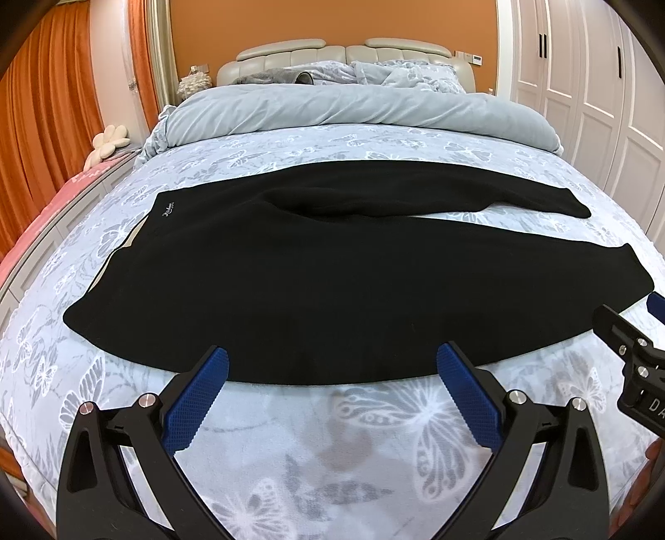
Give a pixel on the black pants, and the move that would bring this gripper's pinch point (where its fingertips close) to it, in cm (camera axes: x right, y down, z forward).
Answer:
(332, 282), offset (0.2, -2.3, 10.5)

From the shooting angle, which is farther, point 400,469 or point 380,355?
point 380,355

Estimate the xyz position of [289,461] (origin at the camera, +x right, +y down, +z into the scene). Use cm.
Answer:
(-2.7, 12.8, 13.5)

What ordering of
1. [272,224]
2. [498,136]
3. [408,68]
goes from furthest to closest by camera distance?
1. [408,68]
2. [498,136]
3. [272,224]

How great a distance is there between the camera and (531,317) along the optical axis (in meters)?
0.190

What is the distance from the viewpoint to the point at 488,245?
0.861ft

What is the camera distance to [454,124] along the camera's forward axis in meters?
0.719

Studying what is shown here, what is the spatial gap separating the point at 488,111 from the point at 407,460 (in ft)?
3.378

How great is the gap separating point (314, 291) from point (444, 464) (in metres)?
0.180

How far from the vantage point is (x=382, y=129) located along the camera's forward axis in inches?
28.23

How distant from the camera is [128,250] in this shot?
30.7 cm

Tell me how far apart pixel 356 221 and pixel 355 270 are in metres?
0.080

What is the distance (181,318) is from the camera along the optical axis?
21.5 cm

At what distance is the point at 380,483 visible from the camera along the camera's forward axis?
0.392 ft

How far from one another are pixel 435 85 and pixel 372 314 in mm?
1397

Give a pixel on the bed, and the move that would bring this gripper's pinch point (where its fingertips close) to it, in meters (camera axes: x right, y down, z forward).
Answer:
(332, 436), offset (0.002, 0.079, 0.018)

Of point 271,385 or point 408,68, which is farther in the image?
point 408,68

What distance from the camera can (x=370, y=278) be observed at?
0.780ft

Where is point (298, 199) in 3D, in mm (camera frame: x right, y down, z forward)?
(-40, -89, 309)
